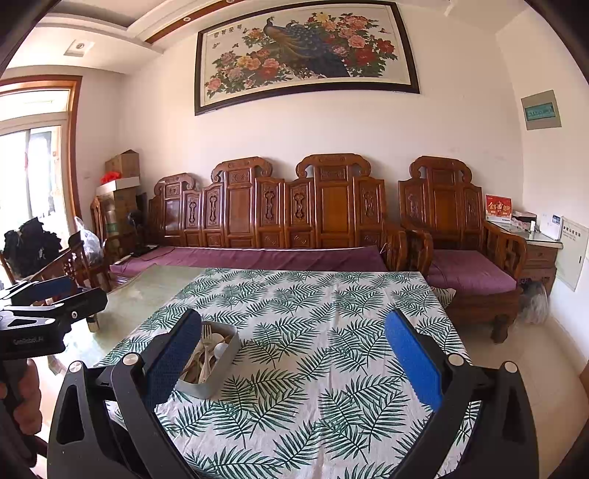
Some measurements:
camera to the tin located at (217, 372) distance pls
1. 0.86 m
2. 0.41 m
2
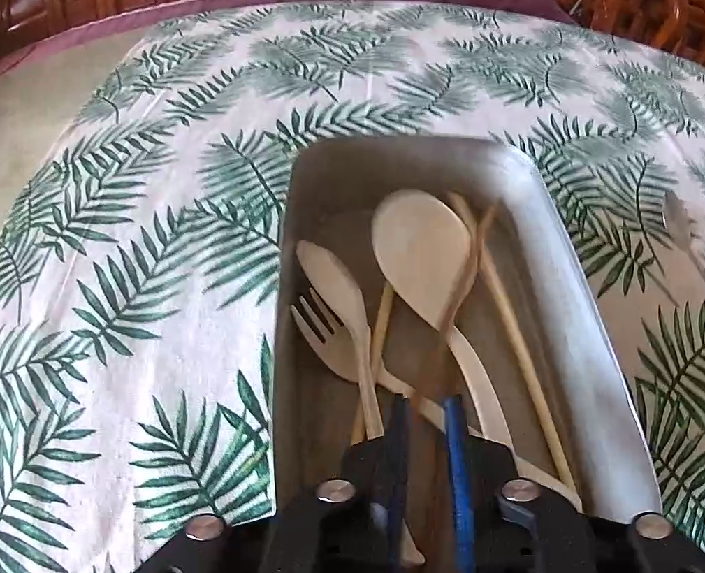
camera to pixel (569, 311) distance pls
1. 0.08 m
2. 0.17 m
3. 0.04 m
2
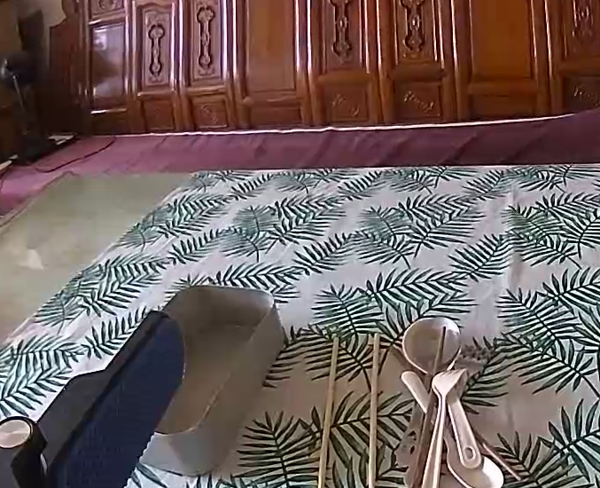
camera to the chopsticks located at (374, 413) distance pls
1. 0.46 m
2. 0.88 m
1
